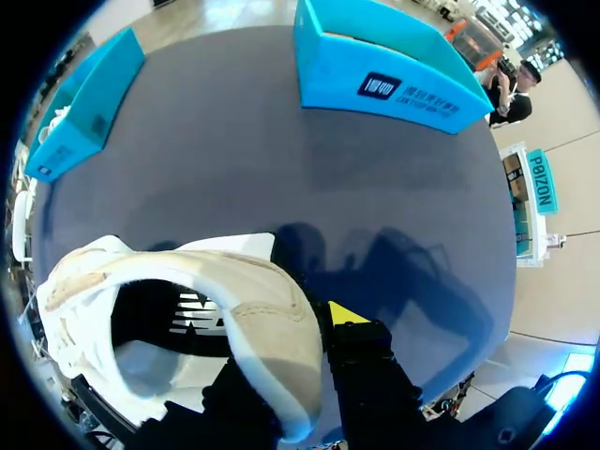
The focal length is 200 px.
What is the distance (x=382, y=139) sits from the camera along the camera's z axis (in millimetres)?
294

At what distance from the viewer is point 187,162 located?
9.04 inches

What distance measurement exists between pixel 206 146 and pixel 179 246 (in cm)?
14.5

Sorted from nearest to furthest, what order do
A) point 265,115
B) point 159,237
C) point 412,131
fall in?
1. point 159,237
2. point 265,115
3. point 412,131

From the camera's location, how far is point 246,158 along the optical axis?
0.812 feet

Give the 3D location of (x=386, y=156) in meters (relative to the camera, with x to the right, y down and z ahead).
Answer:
(0.121, -0.122, 0.291)

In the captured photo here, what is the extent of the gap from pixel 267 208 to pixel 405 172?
23.0 cm

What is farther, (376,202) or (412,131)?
(412,131)

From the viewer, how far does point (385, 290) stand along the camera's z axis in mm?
270

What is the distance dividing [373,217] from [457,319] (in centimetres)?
29.3

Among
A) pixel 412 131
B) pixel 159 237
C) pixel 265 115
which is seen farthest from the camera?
pixel 412 131

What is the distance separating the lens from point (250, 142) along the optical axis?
0.822 feet

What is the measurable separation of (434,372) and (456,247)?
274 mm

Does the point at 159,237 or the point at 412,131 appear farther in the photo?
the point at 412,131

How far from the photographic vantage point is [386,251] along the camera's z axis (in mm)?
275

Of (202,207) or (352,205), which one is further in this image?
(352,205)

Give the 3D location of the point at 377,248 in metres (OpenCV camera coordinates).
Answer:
(0.092, 0.026, 0.272)

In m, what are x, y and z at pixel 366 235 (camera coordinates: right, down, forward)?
(0.074, 0.007, 0.270)

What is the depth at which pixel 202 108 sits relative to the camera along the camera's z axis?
239 millimetres

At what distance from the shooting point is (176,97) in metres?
0.229

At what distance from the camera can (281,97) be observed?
26.6 cm

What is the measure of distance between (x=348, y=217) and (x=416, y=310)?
19.7 cm

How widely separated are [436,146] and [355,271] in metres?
0.307
